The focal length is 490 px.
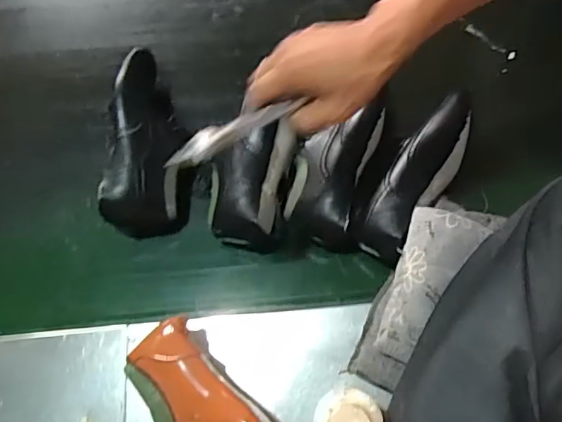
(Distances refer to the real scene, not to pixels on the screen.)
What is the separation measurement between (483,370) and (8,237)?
658 millimetres

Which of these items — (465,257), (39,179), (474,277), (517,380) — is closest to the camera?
(517,380)

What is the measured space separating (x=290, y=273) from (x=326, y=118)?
0.256 m

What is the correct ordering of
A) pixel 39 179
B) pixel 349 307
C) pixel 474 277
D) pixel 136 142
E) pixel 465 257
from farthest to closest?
pixel 39 179, pixel 136 142, pixel 349 307, pixel 465 257, pixel 474 277

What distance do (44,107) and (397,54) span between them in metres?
0.594

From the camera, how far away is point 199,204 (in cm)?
71.0

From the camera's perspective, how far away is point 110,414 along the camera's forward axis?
0.575 meters

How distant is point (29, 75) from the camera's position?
2.780 ft

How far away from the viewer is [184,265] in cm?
67.3

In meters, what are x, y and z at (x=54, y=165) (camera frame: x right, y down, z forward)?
(-0.325, -0.063, 0.774)

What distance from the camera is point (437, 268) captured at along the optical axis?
527 millimetres

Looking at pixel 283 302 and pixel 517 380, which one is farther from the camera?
pixel 283 302

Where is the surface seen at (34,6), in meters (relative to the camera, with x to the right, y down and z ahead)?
(-0.386, -0.322, 0.874)

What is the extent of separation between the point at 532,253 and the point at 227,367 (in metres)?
0.369

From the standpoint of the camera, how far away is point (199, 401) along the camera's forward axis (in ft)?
1.602

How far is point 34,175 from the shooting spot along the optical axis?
30.59 inches

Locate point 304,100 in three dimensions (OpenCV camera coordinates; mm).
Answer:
(24, -102, 466)

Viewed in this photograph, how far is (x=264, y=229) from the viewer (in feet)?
2.061

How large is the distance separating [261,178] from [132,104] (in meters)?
0.199

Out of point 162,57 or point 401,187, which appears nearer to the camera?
point 401,187

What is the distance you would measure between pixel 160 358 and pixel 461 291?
0.322m

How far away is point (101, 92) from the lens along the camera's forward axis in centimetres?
79.4

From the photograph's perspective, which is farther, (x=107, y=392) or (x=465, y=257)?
(x=107, y=392)
